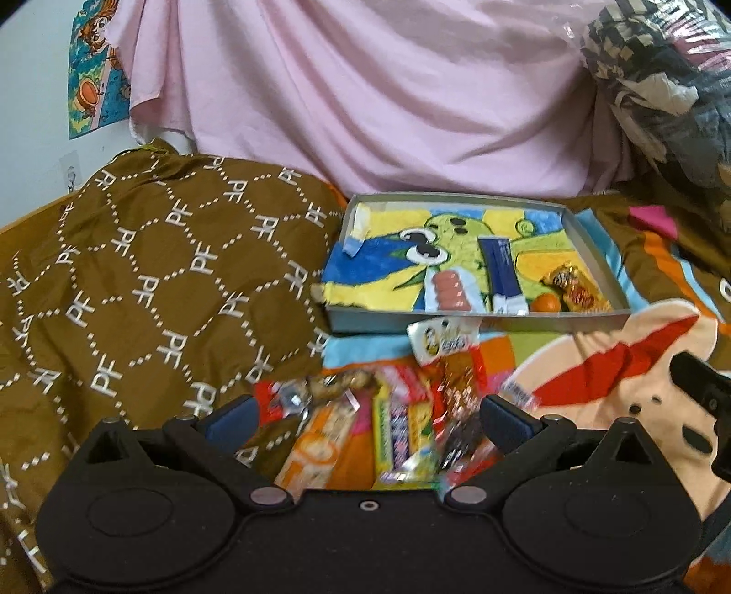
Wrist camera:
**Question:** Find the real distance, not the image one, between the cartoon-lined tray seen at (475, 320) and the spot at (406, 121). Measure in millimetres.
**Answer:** Estimated: 368 mm.

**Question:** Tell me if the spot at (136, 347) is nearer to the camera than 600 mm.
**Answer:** yes

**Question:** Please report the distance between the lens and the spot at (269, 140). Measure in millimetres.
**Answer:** Around 482 mm.

